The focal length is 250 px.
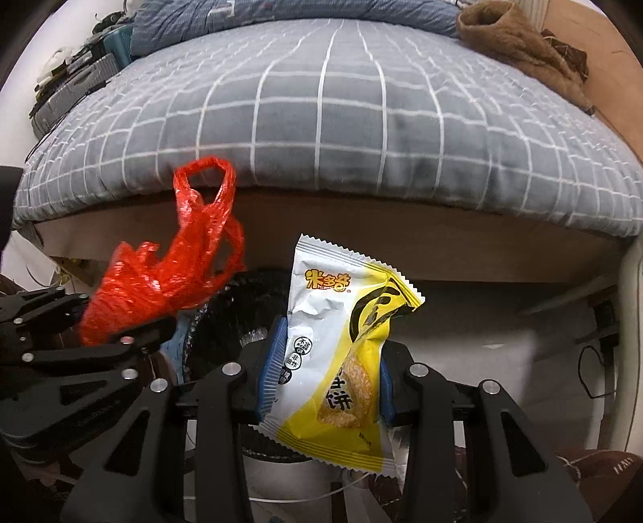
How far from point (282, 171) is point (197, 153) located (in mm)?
75

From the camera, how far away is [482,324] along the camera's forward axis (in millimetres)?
578

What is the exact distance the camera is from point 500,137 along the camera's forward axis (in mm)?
155

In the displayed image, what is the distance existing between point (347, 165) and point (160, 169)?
6.49 inches

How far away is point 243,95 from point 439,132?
15.8 centimetres

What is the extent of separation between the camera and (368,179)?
181 mm

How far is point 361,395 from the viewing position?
8.4cm

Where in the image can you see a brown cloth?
(523,48)

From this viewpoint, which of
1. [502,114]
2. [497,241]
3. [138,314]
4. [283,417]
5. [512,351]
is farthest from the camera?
[512,351]

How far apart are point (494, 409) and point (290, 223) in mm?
249

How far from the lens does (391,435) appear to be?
7.1 cm

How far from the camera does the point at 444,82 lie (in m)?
0.18

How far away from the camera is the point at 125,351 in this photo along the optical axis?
0.281 feet

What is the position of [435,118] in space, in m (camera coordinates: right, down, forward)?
(0.084, -0.113, 0.157)

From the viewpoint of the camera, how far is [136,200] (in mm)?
228

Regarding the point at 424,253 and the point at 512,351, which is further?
the point at 512,351

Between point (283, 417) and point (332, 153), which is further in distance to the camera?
point (332, 153)

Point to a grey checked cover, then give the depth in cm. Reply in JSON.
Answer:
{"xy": [342, 121], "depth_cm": 15.9}

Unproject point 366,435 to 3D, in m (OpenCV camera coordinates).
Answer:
(0.014, 0.062, 0.073)
